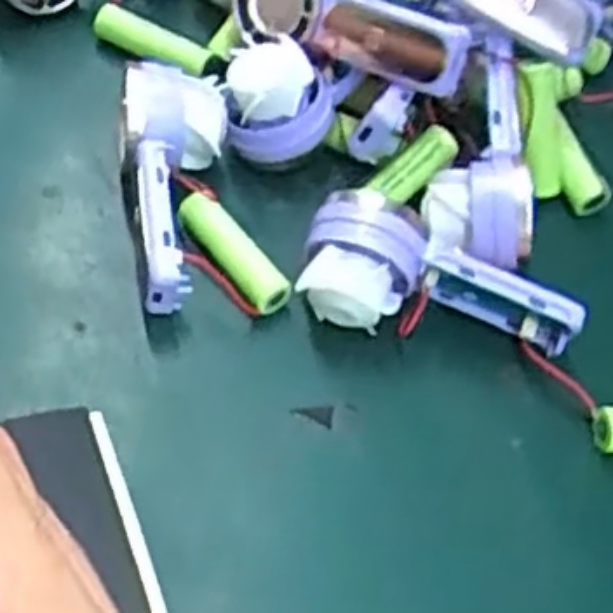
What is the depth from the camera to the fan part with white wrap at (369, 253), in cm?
37.0
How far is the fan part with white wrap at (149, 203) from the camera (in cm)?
38.9
